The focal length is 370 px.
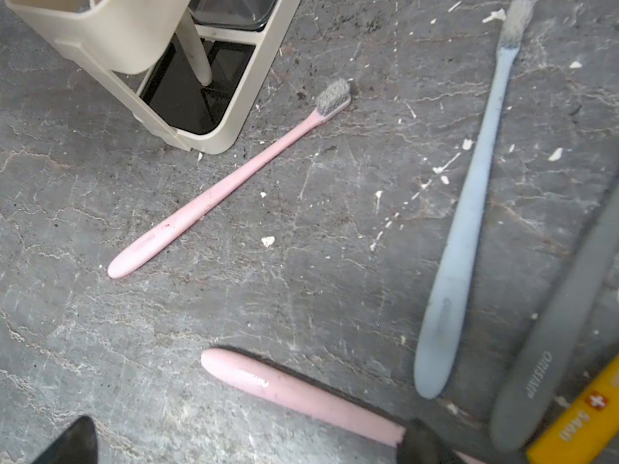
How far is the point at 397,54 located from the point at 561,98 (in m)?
0.083

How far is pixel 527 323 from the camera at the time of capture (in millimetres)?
179

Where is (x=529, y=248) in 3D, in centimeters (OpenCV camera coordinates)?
(9.7, 0.7, 18.6)

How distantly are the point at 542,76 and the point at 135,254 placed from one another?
0.794 feet

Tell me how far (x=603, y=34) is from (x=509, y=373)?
0.521 feet

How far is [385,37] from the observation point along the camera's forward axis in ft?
0.757

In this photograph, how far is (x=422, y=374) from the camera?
17.5 cm

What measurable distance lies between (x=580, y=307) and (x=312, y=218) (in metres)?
0.121

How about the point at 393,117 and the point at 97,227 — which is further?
the point at 97,227

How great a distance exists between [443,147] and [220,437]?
183 millimetres

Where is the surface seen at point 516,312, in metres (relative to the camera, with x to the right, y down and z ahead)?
(0.088, 0.033, 0.181)

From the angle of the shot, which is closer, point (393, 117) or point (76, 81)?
point (393, 117)

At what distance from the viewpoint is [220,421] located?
19.4 cm

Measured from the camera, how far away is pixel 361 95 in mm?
225

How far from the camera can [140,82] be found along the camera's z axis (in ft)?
0.881

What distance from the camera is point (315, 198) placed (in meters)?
0.215

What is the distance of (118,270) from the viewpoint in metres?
0.223

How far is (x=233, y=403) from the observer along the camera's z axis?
7.69 inches

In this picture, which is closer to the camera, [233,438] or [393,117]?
[233,438]

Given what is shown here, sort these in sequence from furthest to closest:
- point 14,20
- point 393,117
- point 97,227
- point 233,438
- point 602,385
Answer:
1. point 14,20
2. point 97,227
3. point 393,117
4. point 233,438
5. point 602,385

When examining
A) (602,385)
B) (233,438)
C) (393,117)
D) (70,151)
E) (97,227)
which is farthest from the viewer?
(70,151)

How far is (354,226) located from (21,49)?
0.367m

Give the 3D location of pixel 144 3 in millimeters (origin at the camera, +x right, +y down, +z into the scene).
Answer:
(-69, -88, 144)
